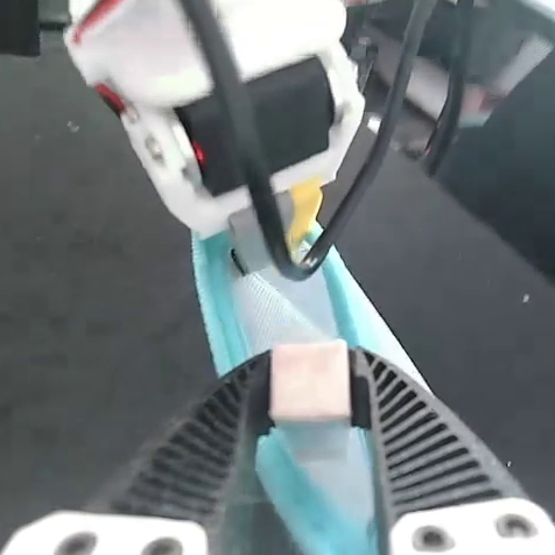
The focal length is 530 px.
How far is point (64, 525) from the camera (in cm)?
7.3
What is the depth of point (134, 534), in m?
0.072
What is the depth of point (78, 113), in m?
0.428
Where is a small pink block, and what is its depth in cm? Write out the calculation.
Location: (309, 376)
Edges: (270, 383), (349, 380)
Span in the image = √((349 - 270)² + (383 - 380)²) = 79 px
True span ≈ 1.7 cm
Distance = focal length × true span / span in the image = 530 × 1.7 / 79 = 11.4 cm
